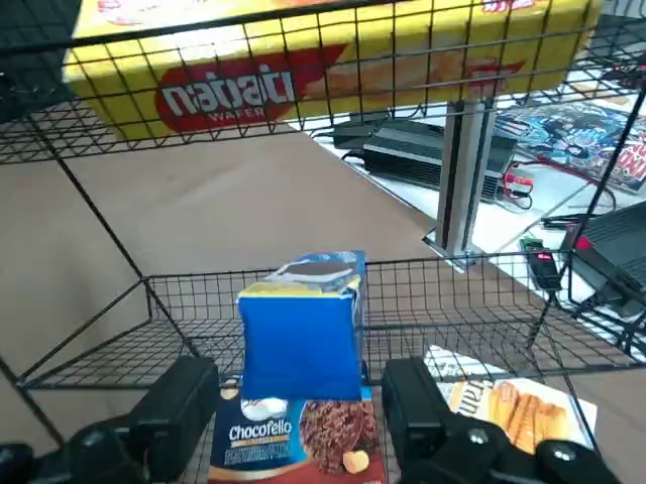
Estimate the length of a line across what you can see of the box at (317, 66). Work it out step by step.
Actual span ~ 18.9 cm
Edges: (85, 99), (591, 29)
Span in pixels = sqrt((591 - 85)**2 + (99 - 29)**2) = 511 px
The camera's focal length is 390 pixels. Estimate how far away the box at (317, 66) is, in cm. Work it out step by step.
Depth = focal length * actual span / span in pixels = 390 * 18.9 / 511 = 14.4 cm
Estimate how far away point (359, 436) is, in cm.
35.2
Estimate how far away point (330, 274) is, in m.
0.236
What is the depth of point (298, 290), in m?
0.193
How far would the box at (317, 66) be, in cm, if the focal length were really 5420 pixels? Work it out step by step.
Depth = focal length * actual span / span in pixels = 5420 * 18.9 / 511 = 200.5 cm
